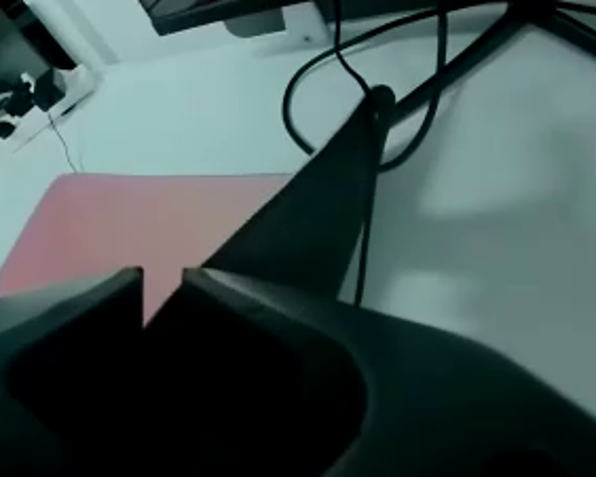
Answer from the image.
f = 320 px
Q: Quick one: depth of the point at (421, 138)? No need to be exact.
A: 22 cm
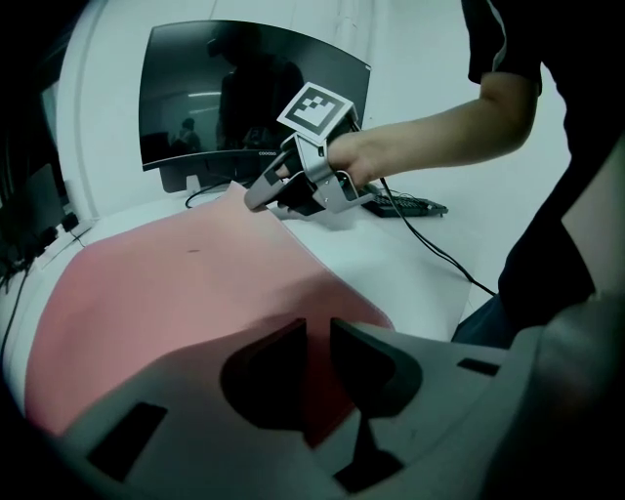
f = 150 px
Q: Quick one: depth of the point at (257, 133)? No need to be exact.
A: 29 cm
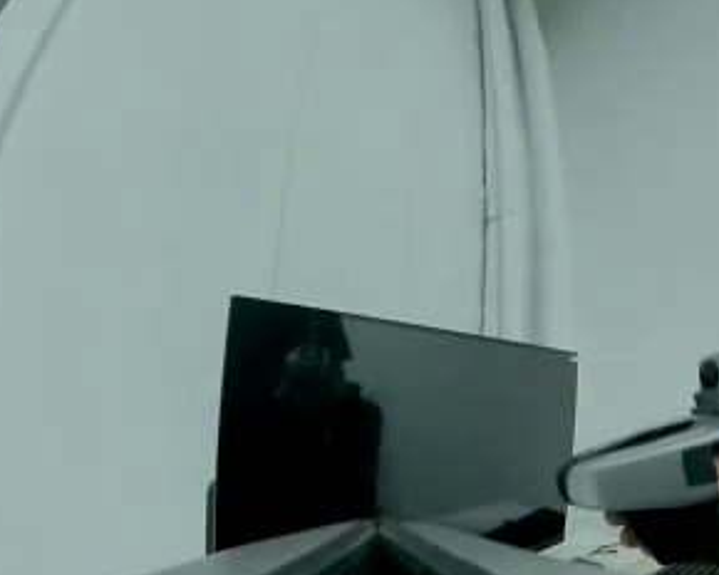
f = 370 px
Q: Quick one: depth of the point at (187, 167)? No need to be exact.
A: 57 cm
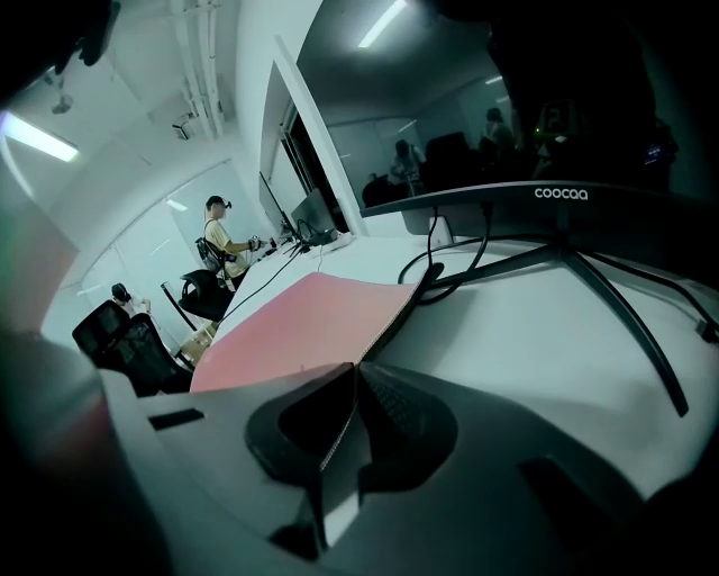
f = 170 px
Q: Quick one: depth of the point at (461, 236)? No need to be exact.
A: 28 cm
